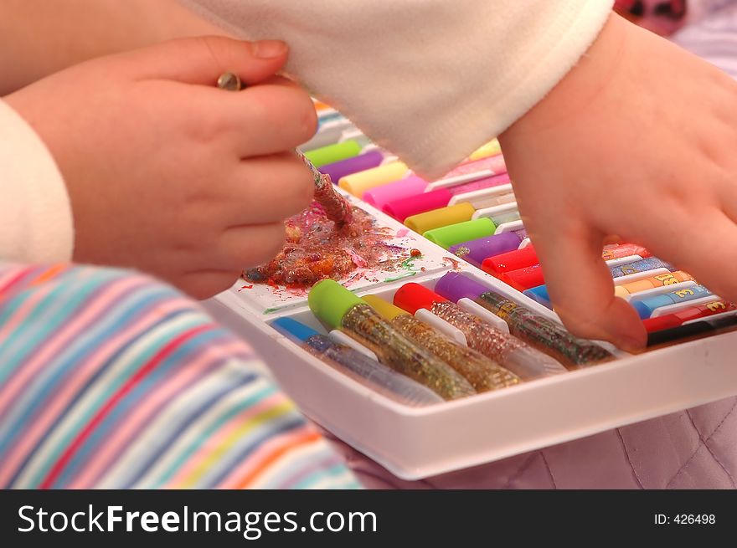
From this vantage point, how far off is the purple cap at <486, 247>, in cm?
Approximately 70.8 centimeters.

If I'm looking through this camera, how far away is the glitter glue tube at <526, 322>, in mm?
About 626 millimeters.

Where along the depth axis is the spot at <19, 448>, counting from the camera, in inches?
17.3 inches from the camera.

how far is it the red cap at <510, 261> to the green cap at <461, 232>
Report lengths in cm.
Looks like 4.8 centimeters.

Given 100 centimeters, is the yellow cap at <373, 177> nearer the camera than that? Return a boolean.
true

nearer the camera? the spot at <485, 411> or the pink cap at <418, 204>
The spot at <485, 411> is in front.

